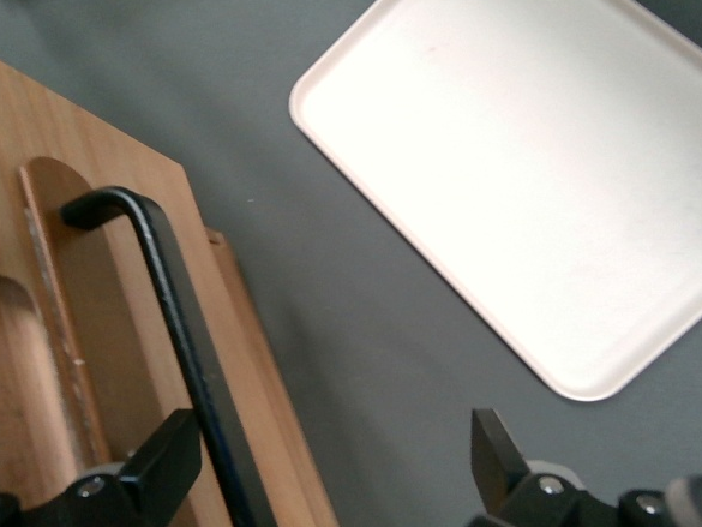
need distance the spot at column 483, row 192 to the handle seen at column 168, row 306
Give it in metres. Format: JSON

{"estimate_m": 0.304}

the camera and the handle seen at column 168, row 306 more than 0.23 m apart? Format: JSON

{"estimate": false}

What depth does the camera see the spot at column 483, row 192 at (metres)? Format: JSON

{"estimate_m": 0.397}

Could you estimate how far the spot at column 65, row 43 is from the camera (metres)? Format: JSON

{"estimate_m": 0.530}

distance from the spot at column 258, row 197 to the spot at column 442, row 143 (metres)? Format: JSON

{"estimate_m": 0.181}

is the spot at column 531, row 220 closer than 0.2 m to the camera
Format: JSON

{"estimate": false}

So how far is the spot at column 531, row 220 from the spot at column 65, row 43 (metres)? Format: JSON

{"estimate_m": 0.546}

